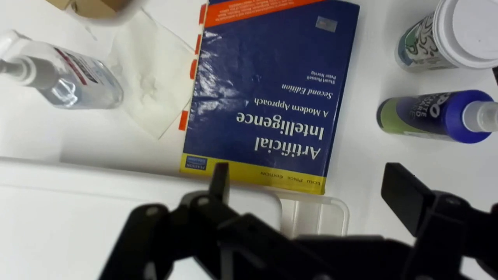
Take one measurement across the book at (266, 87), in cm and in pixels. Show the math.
True size ≈ 18.0 cm
Edges: (195, 75), (341, 100)
Apparent size = sqrt((341 - 195)^2 + (100 - 75)^2) = 148 px
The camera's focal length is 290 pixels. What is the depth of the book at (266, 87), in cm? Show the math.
Distance = focal length * true size / apparent size = 290 * 18.0 / 148 = 35.3 cm
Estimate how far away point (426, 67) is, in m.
0.349
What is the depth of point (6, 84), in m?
0.377
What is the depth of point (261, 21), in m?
0.342
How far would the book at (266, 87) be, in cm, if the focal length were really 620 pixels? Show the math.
Distance = focal length * true size / apparent size = 620 * 18.0 / 148 = 75.4 cm
